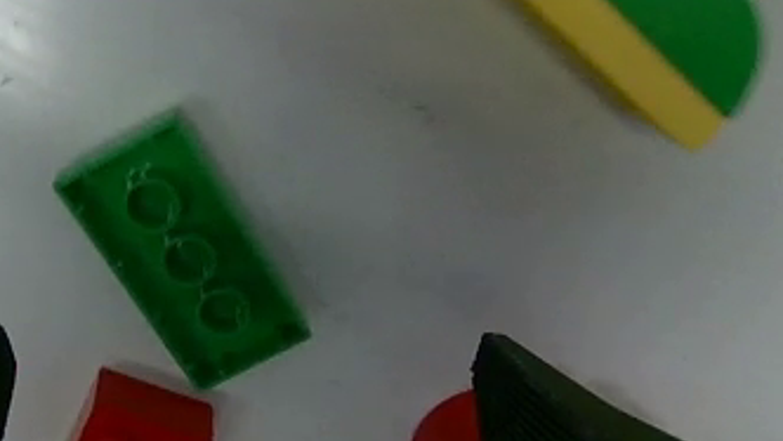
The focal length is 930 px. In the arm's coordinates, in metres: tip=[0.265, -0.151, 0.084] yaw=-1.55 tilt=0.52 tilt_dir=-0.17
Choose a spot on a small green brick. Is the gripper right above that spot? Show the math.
Small green brick: at (180, 246)
Where the gripper would land: (222, 208)
Gap right in the image ≈ -0.010 m
Gap up in the image ≈ -0.009 m
Image right, in the arm's axes = (cos(yaw), sin(yaw)) = (cos(-1.55), sin(-1.55)) = (0.021, -1.000)
Image up, in the arm's axes = (-sin(yaw), cos(yaw)) = (1.000, 0.021)
Move = gap right × image right + gap up × image up = -0.010 × (0.021, -1.000) + (-0.009) × (1.000, 0.021) = (-0.009, 0.010) m
Goal = tip + move = (0.265, -0.151) + (-0.009, 0.010) = (0.256, -0.141) m
Length of the move = √((-0.009)² + 0.010²) = 0.013 m
Lined up (within 0.02 m)? 0.013 < 0.02, so yes
